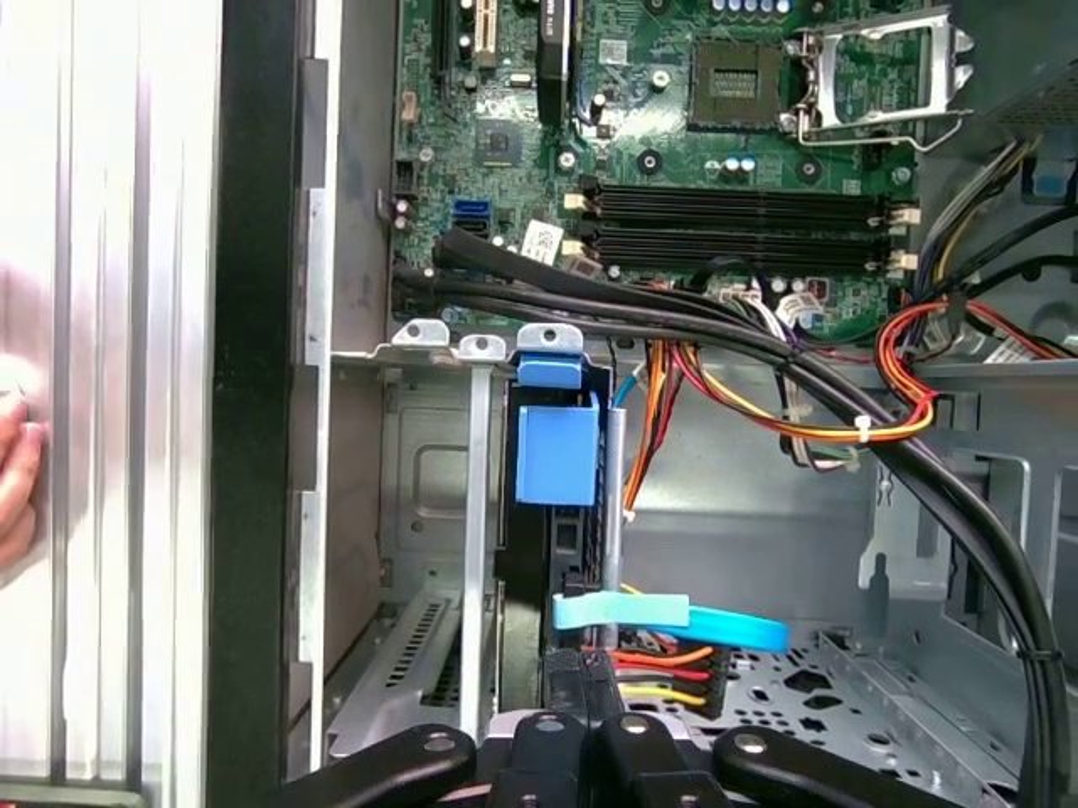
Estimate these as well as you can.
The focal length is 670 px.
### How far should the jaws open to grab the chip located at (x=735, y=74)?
4.0 cm.

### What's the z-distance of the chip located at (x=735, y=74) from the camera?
31.1 cm.

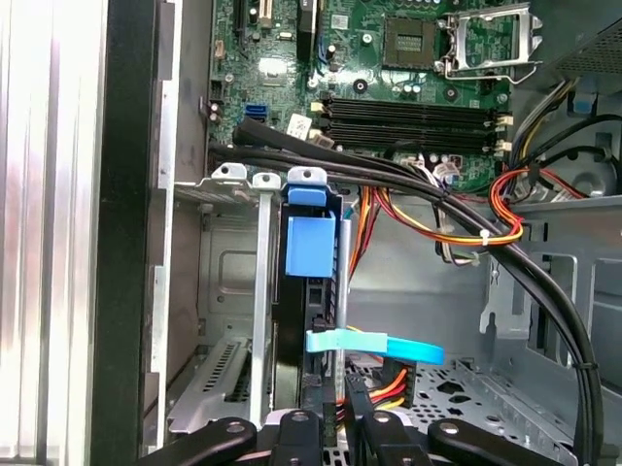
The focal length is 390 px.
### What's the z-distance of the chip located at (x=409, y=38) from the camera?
31.2 cm.

